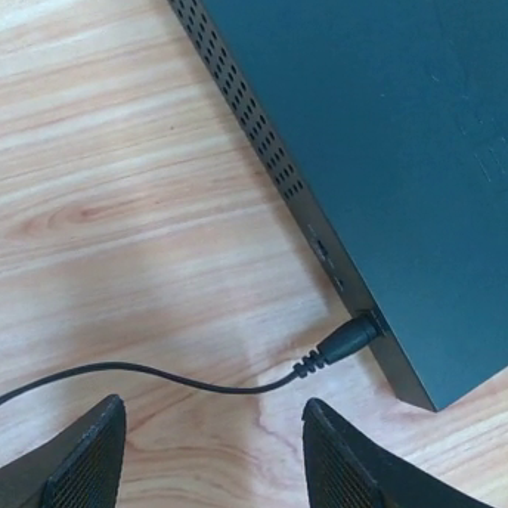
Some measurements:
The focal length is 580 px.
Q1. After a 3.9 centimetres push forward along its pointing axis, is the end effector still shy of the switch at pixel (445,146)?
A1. Yes

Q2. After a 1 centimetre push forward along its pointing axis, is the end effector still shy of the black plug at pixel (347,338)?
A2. Yes

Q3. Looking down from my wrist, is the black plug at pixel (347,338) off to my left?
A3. No

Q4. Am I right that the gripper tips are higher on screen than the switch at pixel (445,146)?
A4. No

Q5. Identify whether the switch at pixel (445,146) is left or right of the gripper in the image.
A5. right

